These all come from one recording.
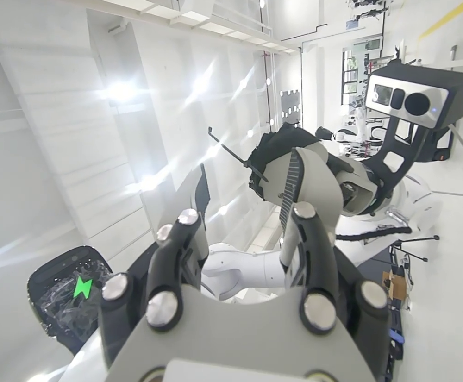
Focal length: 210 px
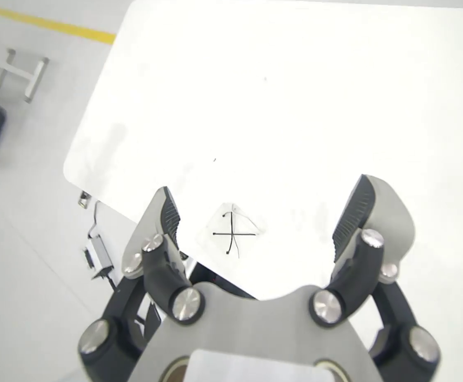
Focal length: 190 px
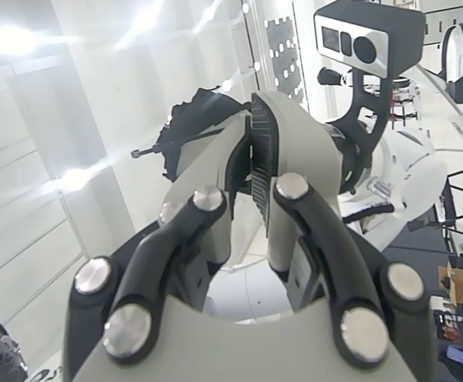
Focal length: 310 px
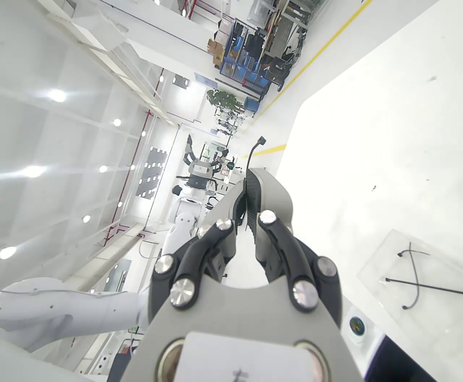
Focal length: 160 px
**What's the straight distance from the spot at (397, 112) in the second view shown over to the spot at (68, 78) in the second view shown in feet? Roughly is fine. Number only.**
8

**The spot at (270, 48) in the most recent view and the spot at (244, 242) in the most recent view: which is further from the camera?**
spot at (270, 48) in the most recent view

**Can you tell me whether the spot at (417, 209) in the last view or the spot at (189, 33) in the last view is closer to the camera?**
spot at (417, 209) in the last view

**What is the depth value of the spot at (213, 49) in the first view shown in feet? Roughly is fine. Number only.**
15

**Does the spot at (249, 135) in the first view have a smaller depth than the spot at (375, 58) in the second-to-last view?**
No.

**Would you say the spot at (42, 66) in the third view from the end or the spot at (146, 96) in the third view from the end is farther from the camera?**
spot at (42, 66) in the third view from the end

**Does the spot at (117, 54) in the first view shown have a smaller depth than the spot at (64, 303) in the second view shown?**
No.

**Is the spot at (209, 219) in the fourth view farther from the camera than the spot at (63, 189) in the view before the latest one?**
No.

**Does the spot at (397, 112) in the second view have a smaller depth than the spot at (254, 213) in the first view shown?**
Yes.

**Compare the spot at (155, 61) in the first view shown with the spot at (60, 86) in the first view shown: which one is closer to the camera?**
spot at (60, 86) in the first view shown

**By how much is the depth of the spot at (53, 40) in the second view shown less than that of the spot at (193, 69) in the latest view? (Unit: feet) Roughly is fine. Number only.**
6

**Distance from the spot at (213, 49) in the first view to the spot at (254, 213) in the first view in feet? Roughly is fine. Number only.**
16

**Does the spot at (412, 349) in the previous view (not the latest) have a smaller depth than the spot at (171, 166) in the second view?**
Yes.

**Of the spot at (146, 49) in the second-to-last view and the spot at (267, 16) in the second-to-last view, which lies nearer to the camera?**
spot at (146, 49) in the second-to-last view

